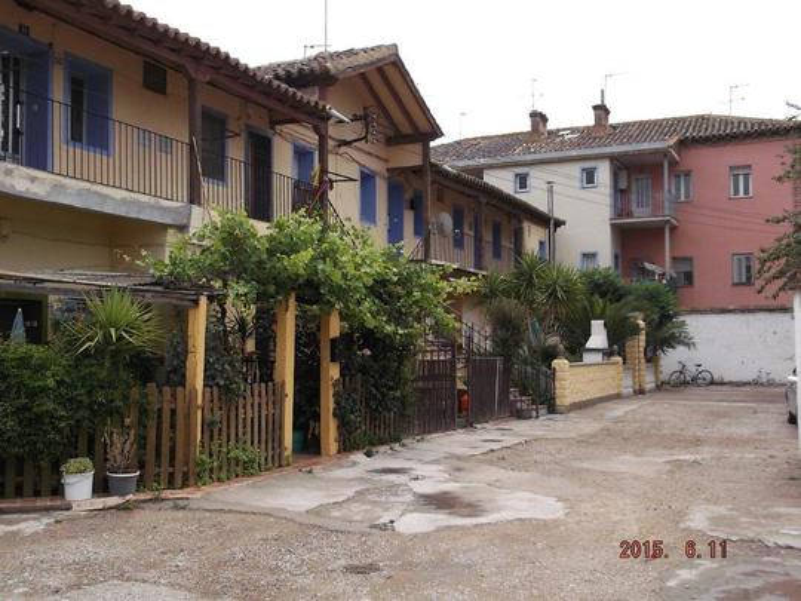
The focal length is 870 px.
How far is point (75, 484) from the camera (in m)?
8.40
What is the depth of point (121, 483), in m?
8.73
